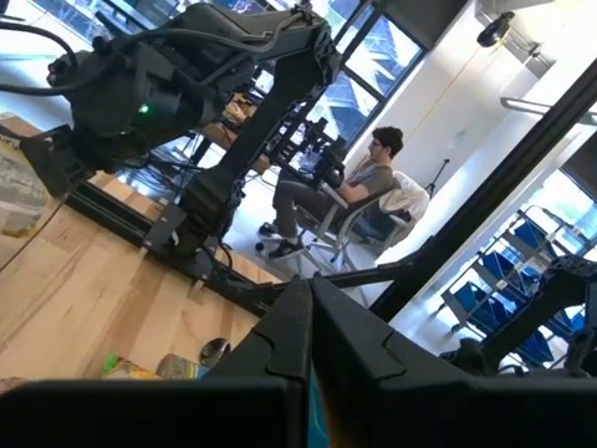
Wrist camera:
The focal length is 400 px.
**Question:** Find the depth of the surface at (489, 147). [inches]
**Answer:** Roughly 162.0 inches

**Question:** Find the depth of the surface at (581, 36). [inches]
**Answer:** Roughly 145.8 inches

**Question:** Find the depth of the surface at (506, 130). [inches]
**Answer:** Roughly 160.8 inches

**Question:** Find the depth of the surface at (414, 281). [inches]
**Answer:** Roughly 28.1 inches

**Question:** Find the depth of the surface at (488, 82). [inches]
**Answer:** Roughly 169.2 inches

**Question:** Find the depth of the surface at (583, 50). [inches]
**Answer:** Roughly 142.6 inches

